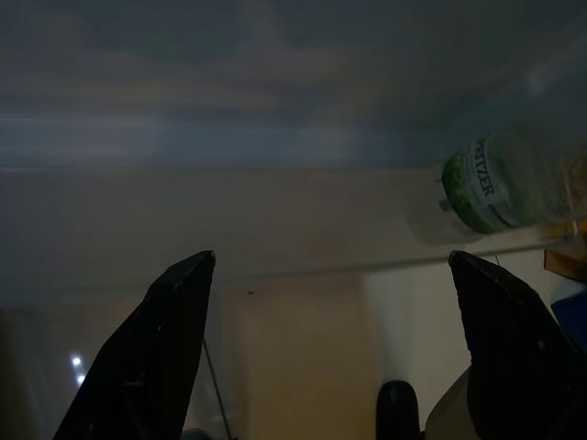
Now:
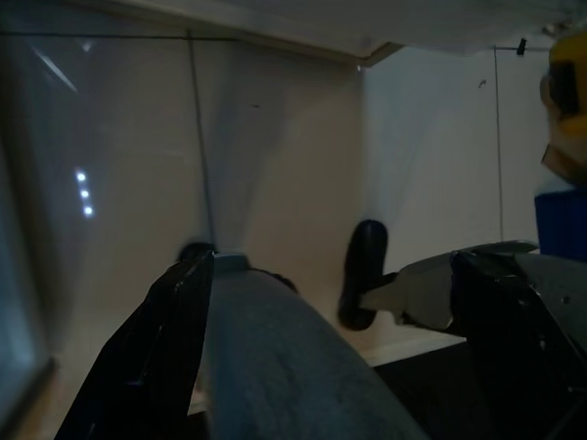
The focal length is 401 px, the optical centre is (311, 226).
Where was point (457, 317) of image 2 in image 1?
on the gripper
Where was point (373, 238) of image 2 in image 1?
[401, 403]
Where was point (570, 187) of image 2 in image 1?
[582, 286]
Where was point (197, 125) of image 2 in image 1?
hidden
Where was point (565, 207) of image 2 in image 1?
[584, 310]
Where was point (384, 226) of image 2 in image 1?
[408, 384]
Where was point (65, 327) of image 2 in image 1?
out of view
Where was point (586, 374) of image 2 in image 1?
on the gripper
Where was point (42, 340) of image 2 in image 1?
out of view
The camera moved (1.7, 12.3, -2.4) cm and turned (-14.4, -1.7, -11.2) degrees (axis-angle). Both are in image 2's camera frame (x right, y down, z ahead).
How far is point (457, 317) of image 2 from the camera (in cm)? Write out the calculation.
Match in image 1: it moves with the camera, so can't triangulate
Estimated depth ≈ 11.0 cm
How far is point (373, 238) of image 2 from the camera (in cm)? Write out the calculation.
Match in image 1: (401, 403)
Lens distortion: small
With the camera's turn undone = (401, 403) rotated by (14.4, 1.7, 11.2) degrees = (382, 307)
Parallax in y = 307 − 238 = 69 px
Pixels from centre = 307 − 226 = 81 px
Depth = (focal length × move down − pixels from centre × move ahead) / parallax = (401 × 12.3 − 81 × (-2.4)) / 69 = (4932.3 − (-194.4)) / 69 = 5126.7 / 69 = 74.3 cm
